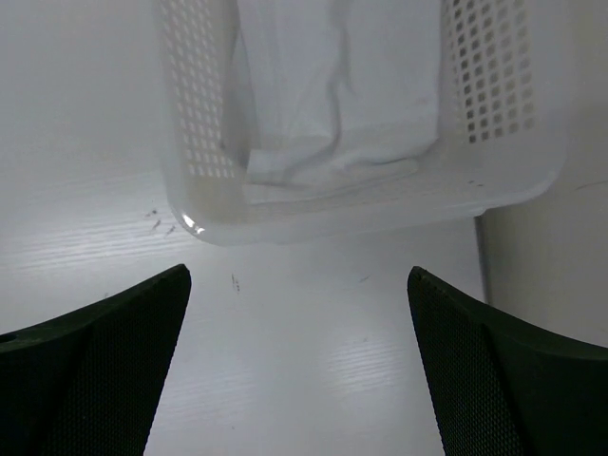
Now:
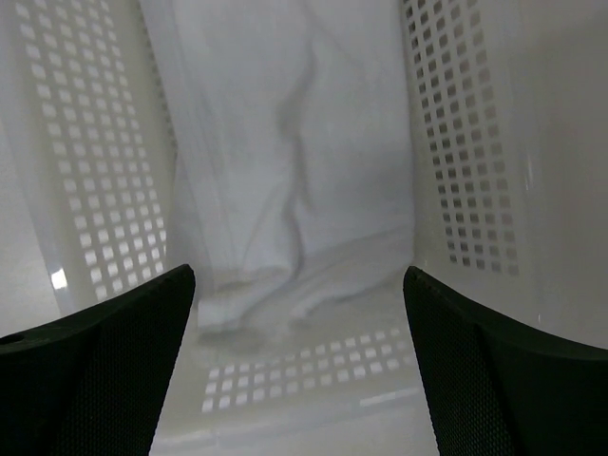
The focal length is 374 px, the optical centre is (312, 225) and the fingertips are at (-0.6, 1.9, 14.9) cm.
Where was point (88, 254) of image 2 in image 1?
[179, 104]
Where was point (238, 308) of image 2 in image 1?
[284, 161]
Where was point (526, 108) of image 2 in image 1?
out of view
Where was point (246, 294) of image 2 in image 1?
[292, 151]
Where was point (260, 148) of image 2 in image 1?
[310, 35]
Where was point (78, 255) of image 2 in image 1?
[173, 102]
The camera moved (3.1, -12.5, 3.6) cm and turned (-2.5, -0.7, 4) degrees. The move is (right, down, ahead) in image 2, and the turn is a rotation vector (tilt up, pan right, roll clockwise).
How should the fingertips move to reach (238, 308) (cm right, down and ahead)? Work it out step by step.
In image 1: (284, 161)
Lens distortion: small
Corrected for the turn = (284, 161) rotated by (2.5, 0.7, -4) degrees = (283, 146)
Shift in y = 146 - 308 = -162 px
Pixels from centre = 146 - 225 = -79 px
Depth = (focal length · move down - pixels from centre · move ahead) / shift = (374 · (-12.5) - (-79) · 3.6) / (-162) = (-4675 - (-284.4)) / (-162) = -4390.6 / (-162) = 27.1 cm
Right of the camera = (x - centre x) · depth / focal length = (238 - 312) · 27.1 / 374 = -5.4 cm
Down from the camera = (y - centre y) · depth / focal length = (308 - 225) · 27.1 / 374 = 6.0 cm
From the fingertips = (right, down, depth) - fingertips = (-5.4, 6.0, 27.1) - (-0.6, 1.9, 14.9) = (-4.8, 4.1, 12.2) cm
If I closed now, would that point be between the fingertips? no
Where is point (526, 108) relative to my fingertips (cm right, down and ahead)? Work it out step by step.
In image 1: out of view, so can't triangulate
Depth ≈ 20.8 cm
Right of the camera ≈ 12.1 cm
Down from the camera ≈ -6.6 cm
From the fingertips = (right, down, depth) - fingertips = (12.1, -6.6, 20.8) - (-0.6, 1.9, 14.9) = (12.7, -8.5, 5.9) cm
If I closed now, would that point be between the fingertips? no
